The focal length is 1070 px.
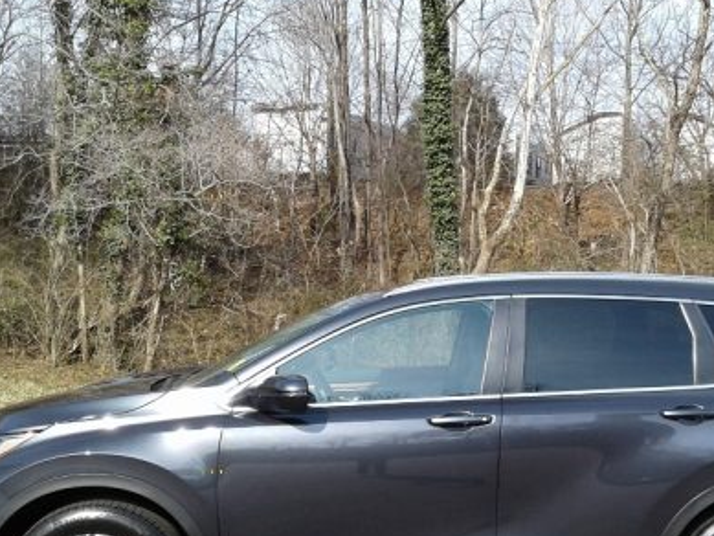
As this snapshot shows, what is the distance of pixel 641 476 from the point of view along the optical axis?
14.7ft

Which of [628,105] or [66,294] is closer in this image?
[66,294]

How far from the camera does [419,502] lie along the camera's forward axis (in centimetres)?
448

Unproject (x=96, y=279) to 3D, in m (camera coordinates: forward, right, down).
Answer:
(22.67, -5.41, 0.25)

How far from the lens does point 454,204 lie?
19.9m

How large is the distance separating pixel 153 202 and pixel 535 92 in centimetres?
810

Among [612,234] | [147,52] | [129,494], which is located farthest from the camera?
[612,234]

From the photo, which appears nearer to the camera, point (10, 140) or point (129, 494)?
point (129, 494)

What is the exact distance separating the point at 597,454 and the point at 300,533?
129cm

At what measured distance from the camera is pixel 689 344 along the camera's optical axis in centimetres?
471

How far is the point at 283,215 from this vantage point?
30636 millimetres

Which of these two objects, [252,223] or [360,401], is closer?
[360,401]

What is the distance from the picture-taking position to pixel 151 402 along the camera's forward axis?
15.4 feet

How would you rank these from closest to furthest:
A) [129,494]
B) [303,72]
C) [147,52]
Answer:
1. [129,494]
2. [147,52]
3. [303,72]

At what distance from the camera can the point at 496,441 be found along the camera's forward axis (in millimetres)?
4492

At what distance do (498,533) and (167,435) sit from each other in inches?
57.1

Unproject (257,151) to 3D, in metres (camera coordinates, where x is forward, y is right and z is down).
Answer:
(27.04, -2.47, -2.92)

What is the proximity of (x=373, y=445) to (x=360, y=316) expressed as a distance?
1.97 feet

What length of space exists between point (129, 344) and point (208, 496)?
60.5ft

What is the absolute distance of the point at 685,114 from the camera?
947 inches

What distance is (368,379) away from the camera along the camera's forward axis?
470 cm

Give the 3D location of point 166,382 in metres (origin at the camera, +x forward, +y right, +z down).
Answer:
(5.13, -0.90, 0.54)

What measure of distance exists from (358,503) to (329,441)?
29 cm
